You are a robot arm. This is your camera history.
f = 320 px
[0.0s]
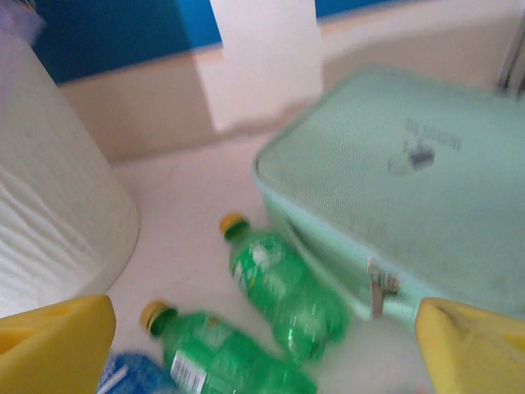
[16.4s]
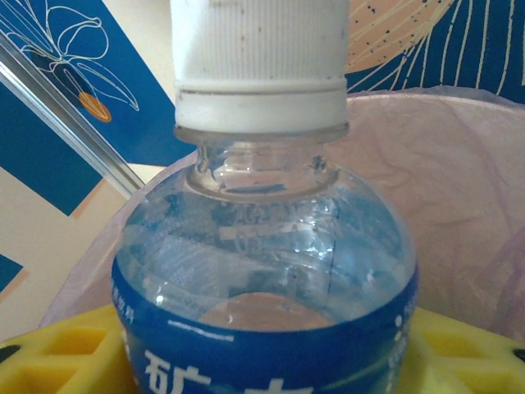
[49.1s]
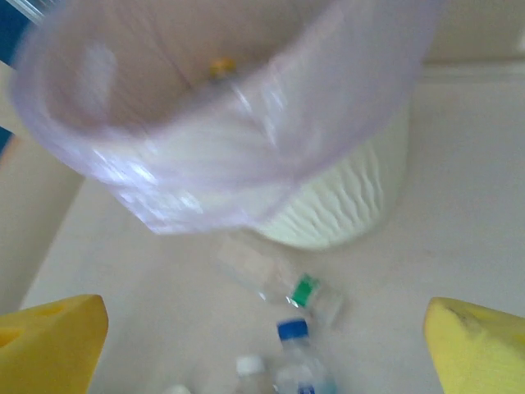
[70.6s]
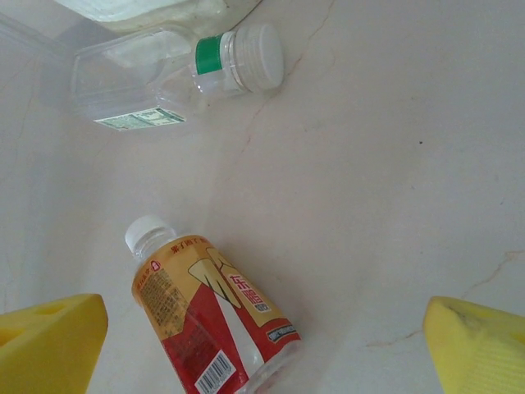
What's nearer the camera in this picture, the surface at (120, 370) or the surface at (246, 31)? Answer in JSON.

{"value": "surface at (246, 31)"}

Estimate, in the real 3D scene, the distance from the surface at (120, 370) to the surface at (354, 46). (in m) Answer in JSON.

{"value_m": 0.302}

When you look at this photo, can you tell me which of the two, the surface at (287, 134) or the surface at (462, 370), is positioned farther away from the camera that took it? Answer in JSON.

{"value": "surface at (287, 134)"}

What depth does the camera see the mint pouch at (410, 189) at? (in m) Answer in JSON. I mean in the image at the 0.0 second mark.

{"value_m": 0.259}

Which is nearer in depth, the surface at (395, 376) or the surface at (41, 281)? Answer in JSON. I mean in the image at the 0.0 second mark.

{"value": "surface at (395, 376)"}

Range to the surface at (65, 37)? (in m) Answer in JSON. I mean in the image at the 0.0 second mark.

{"value_m": 0.406}

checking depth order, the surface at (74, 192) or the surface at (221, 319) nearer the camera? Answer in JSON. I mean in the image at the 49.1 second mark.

{"value": "surface at (221, 319)"}

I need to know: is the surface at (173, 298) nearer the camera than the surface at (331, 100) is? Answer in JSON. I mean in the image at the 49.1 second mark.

{"value": false}

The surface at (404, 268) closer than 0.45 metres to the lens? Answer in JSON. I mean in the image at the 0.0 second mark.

{"value": true}

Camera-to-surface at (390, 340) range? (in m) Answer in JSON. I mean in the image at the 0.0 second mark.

{"value_m": 0.268}

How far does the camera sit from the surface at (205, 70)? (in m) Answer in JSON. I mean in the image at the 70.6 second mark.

{"value_m": 0.206}

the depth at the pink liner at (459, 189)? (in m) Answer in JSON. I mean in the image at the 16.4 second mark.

{"value_m": 0.197}

